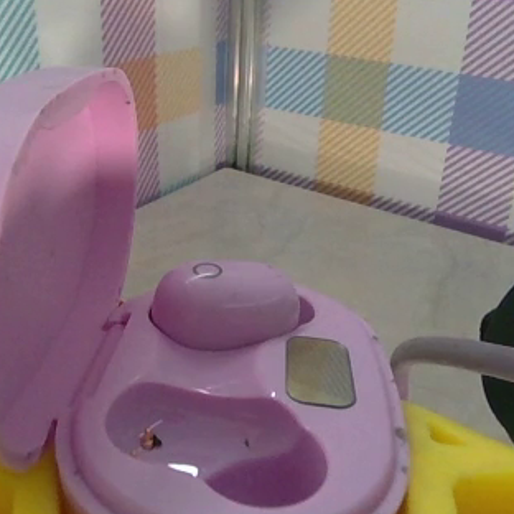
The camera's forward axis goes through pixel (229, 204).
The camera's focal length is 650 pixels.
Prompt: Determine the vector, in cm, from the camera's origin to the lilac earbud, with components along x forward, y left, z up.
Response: (8.7, 0.1, -1.4)

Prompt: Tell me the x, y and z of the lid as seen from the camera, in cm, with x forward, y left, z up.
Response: (7.1, 2.4, -0.8)

